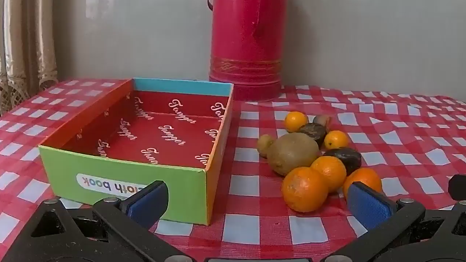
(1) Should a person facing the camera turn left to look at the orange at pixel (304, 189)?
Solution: yes
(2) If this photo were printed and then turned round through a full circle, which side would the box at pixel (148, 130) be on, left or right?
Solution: left
